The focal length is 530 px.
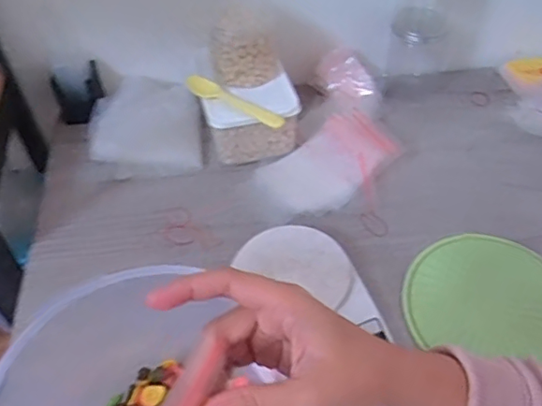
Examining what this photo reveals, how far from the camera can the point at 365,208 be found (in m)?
0.729

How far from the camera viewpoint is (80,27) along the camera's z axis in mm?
832

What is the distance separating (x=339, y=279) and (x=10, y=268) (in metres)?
0.431

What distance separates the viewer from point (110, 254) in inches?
27.68

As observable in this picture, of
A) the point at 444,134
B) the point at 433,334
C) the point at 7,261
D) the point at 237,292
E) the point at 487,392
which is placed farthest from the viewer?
the point at 444,134

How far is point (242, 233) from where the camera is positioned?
0.717 m

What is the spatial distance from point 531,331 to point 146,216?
507 millimetres

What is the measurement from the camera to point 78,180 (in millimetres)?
791

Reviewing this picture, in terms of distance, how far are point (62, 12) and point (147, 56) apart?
13.2cm

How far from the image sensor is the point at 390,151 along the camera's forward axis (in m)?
0.747

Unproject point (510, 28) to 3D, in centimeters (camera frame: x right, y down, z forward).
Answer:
(41.3, -30.1, 86.6)

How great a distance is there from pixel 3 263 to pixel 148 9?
39.9 centimetres

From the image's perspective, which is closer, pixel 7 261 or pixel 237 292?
pixel 237 292

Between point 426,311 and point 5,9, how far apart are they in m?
0.728

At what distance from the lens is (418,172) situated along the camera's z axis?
0.781 metres

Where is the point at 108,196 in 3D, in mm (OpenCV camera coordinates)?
(-224, -9, 773)

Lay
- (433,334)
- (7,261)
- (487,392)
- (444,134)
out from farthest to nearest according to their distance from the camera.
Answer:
1. (444,134)
2. (7,261)
3. (433,334)
4. (487,392)

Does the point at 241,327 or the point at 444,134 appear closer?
the point at 241,327

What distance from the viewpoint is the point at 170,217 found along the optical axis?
0.738 m

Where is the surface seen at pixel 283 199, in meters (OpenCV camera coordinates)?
(0.018, -0.005, 0.735)

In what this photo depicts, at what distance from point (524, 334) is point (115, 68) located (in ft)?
2.319

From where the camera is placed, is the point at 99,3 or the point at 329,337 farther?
the point at 99,3

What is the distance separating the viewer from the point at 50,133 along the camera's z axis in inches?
36.69
